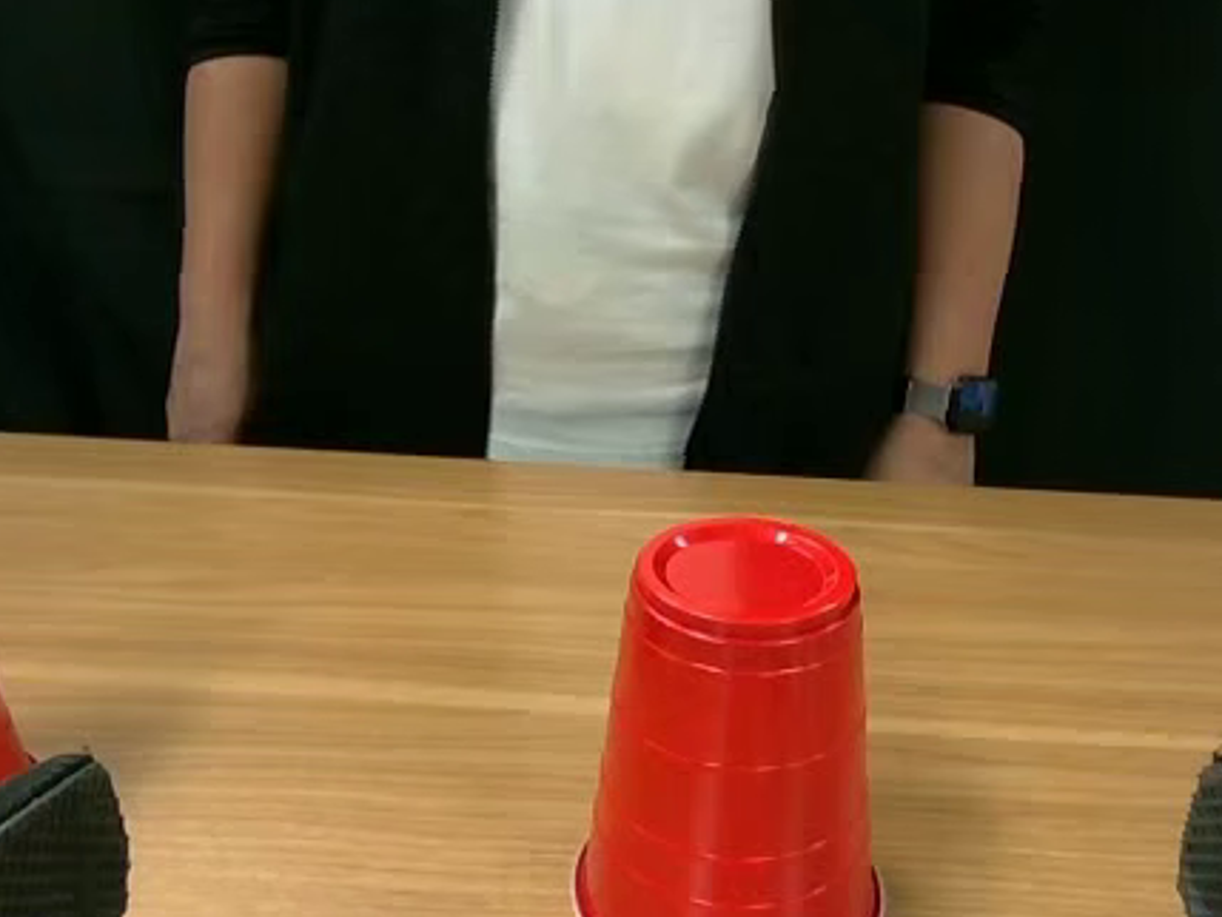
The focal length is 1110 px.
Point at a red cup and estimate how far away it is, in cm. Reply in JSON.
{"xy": [727, 892], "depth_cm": 29.7}
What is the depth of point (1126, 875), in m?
0.353
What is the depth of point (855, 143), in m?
0.628
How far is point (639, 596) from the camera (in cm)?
29.9
